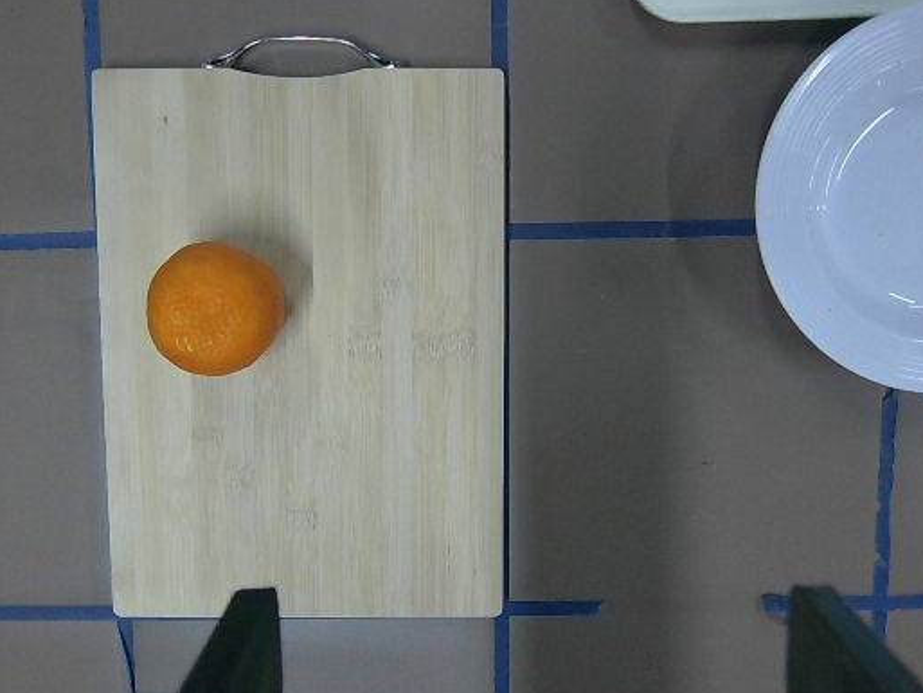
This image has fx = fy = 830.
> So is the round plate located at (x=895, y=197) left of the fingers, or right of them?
Right
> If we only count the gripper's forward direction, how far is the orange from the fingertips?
27.7 cm
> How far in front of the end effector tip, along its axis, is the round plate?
35.4 cm
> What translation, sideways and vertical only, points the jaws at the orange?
Left 14.3 cm / up 2.8 cm
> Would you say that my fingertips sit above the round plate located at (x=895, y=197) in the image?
No
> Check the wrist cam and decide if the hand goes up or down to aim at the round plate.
Up
